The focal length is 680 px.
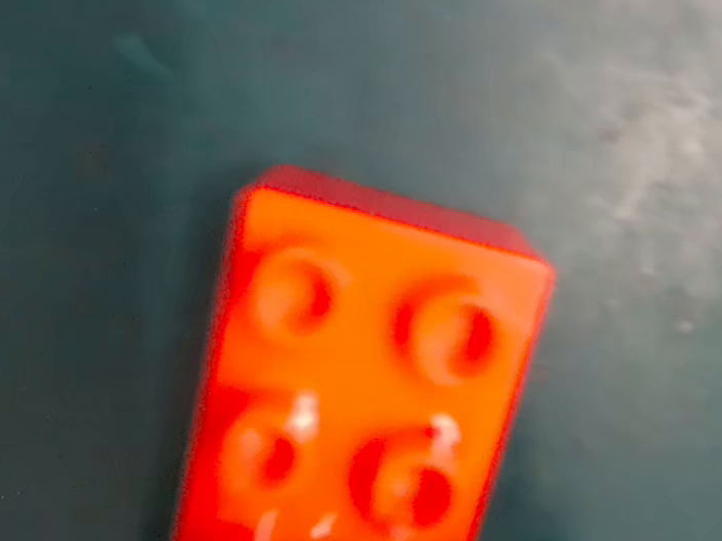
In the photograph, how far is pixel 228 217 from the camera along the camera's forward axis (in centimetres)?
8.5

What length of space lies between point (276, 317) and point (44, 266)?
3.6 centimetres

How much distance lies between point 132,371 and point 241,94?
0.036 metres

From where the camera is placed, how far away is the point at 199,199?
8.4 cm

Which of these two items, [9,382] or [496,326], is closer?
[496,326]

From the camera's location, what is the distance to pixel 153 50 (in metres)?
0.080

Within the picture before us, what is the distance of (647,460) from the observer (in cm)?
9.0

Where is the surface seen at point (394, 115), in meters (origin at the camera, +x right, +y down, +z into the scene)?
(0.004, -0.017, 0.082)

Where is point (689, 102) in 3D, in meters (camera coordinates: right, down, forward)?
(0.039, -0.019, 0.081)

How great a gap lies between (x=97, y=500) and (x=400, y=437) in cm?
4.7

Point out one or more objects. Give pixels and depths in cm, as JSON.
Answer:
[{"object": "red brick", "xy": [367, 422], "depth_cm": 7.2}]

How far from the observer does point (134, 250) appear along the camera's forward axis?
0.086 meters

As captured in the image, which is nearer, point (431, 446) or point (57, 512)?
point (431, 446)

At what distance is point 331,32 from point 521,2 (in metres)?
0.022

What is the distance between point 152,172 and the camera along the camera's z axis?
84 mm

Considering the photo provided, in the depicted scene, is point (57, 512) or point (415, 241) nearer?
point (415, 241)

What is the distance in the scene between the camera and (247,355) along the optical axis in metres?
0.071

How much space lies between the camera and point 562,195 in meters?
0.083
